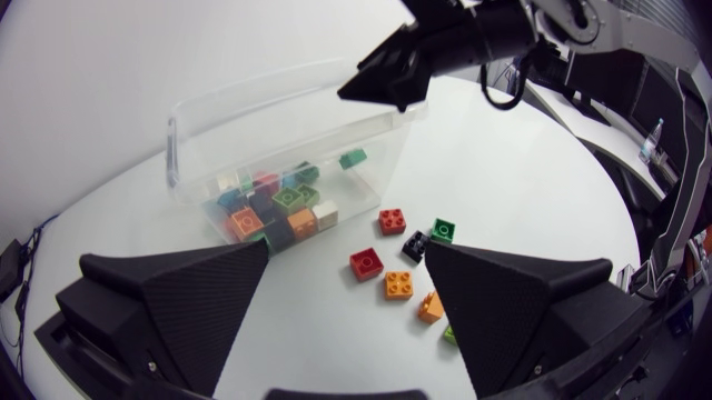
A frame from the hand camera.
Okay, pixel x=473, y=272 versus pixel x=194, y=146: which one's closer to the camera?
pixel x=473, y=272
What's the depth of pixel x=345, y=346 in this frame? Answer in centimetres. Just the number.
24.0
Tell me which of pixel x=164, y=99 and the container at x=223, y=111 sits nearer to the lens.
container at x=223, y=111
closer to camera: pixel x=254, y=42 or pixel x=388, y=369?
pixel x=388, y=369
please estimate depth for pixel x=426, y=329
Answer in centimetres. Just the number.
25.3
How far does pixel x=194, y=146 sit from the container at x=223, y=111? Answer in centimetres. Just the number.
6.3
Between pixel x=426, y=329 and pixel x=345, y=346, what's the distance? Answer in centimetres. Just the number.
9.8
